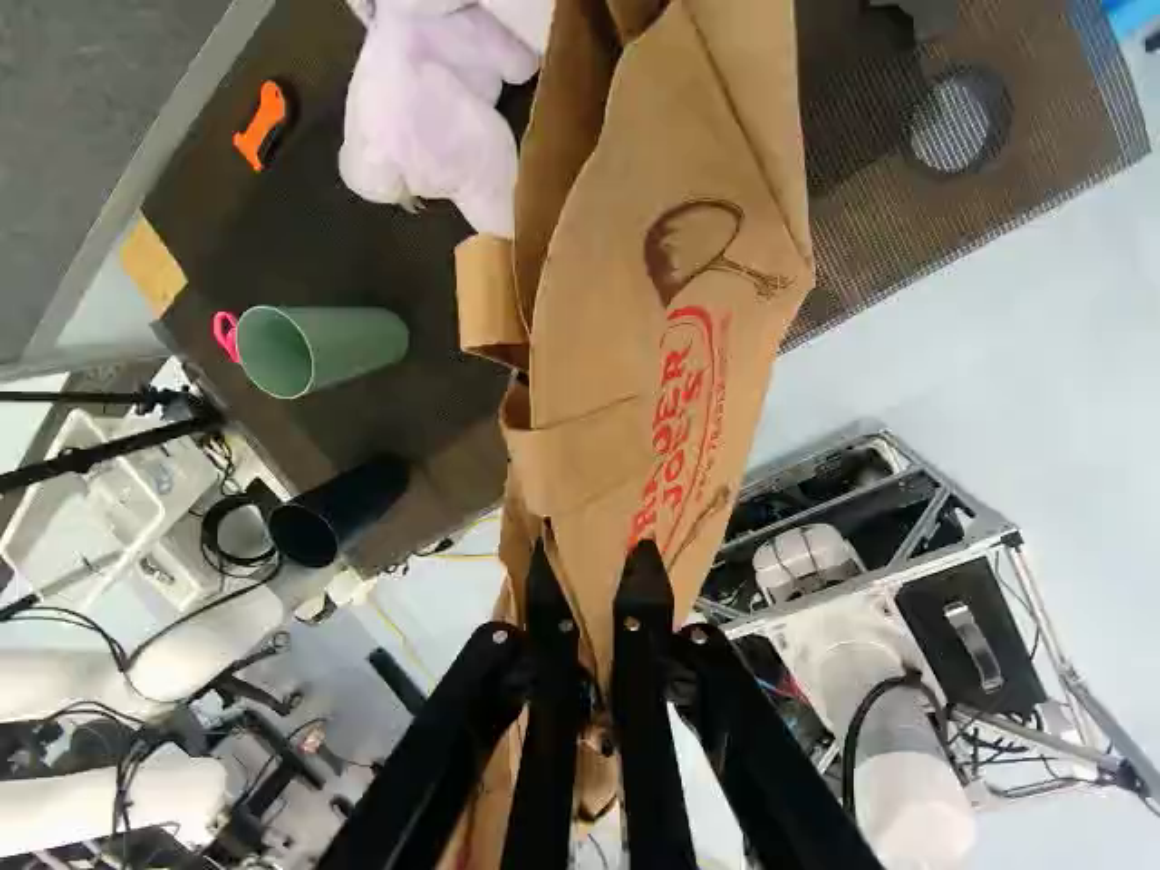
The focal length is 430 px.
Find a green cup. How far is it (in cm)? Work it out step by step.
Pixel: (319, 354)
Edges: (321, 307), (321, 386)
Apparent span = 386 - 307 = 79 px
True span ≈ 8.5 cm
Distance from the camera = focal length × true span / apparent span = 430 × 8.5 / 79 = 46.3 cm
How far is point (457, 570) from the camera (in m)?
1.58
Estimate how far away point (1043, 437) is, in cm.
100.8
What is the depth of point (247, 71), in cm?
49.5
